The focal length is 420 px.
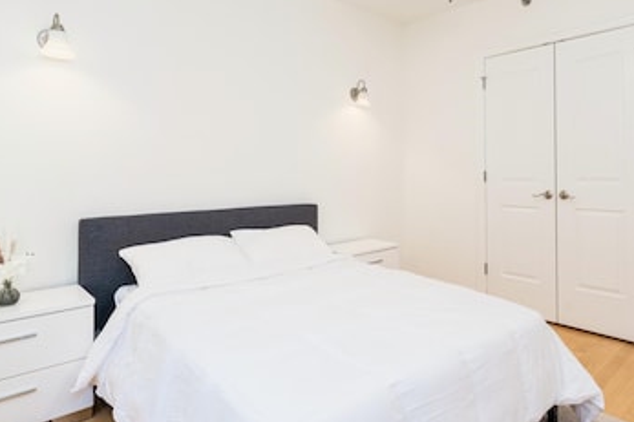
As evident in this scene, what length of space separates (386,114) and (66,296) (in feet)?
9.11

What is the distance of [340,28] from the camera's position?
3.56 meters

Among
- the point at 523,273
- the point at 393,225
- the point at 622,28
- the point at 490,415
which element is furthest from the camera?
the point at 393,225

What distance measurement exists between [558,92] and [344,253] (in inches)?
81.5

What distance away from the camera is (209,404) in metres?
1.42

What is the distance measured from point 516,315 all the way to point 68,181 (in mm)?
2454

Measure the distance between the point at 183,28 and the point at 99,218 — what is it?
129 cm

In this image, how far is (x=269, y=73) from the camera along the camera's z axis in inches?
128

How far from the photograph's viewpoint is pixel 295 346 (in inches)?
63.4

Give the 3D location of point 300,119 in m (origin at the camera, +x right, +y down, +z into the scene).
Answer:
(-0.09, -0.75, 3.43)

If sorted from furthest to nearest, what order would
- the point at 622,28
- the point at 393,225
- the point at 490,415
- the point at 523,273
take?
1. the point at 393,225
2. the point at 523,273
3. the point at 622,28
4. the point at 490,415

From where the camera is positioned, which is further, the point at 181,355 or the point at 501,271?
the point at 501,271

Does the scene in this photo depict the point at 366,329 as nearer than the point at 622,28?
Yes

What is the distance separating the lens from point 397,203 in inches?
164

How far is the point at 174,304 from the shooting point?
7.07ft

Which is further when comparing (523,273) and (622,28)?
(523,273)

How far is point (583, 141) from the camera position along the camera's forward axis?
2.71m

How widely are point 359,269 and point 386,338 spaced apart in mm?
1076

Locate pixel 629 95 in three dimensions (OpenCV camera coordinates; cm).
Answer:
(213, -78, 242)

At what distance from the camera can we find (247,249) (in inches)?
112

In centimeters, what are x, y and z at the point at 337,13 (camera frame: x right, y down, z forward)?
(21, -172, 353)

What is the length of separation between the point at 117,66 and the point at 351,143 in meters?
1.83

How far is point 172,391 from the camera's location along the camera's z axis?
165cm
